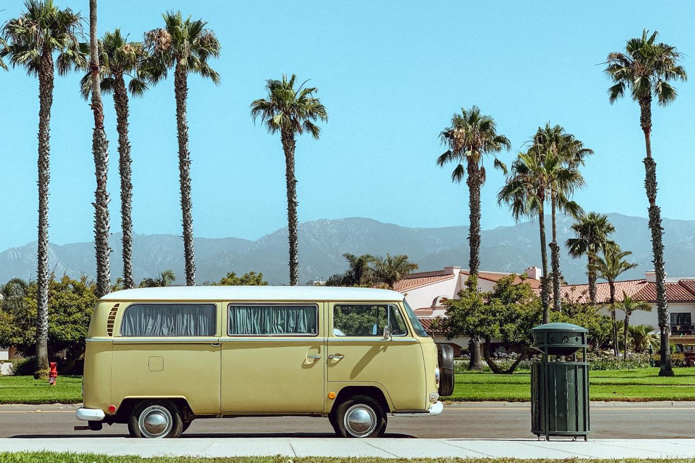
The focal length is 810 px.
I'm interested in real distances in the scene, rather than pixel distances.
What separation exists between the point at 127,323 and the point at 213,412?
6.31ft

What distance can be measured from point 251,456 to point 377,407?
3217 millimetres

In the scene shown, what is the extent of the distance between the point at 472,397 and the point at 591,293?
50.3 m

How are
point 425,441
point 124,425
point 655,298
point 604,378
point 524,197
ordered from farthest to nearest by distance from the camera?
point 655,298 > point 524,197 > point 604,378 > point 124,425 > point 425,441

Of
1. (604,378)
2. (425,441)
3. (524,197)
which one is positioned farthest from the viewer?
(524,197)

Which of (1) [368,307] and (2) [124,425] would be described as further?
(2) [124,425]

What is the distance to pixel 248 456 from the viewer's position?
1016 cm

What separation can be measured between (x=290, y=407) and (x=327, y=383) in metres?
0.69

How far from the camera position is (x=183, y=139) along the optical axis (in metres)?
36.9

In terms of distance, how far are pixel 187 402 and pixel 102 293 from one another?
17.9m

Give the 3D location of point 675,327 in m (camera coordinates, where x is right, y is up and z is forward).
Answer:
(29.71, -8.66, 73.62)

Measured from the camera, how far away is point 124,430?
15133 mm

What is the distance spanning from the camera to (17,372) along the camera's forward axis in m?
41.8

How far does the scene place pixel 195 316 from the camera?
12.6 m

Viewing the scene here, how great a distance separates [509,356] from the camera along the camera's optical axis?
186 feet

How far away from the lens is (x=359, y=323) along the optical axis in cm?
1295

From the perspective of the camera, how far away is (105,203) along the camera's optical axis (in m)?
27.5

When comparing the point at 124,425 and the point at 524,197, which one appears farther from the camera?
the point at 524,197

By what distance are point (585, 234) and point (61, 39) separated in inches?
1756

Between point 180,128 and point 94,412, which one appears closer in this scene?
point 94,412

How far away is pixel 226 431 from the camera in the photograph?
15062mm

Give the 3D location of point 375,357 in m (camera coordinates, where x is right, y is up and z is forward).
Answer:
(0.44, -1.99, 12.79)

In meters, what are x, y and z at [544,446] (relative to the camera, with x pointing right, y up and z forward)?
(2.82, -3.08, 11.63)
